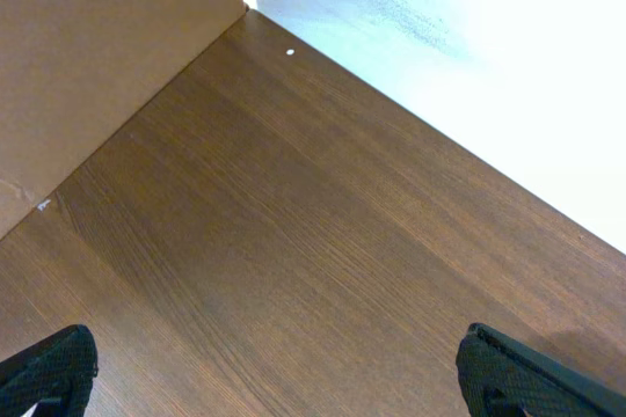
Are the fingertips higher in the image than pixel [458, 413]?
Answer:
yes
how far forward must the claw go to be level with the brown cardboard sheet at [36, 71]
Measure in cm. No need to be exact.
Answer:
34 centimetres
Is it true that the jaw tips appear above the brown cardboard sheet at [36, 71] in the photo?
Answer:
no
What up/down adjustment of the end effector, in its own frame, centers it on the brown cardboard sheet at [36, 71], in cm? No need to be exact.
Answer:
up 3 centimetres
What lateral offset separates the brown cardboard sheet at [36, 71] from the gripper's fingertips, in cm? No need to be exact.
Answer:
left 26 centimetres
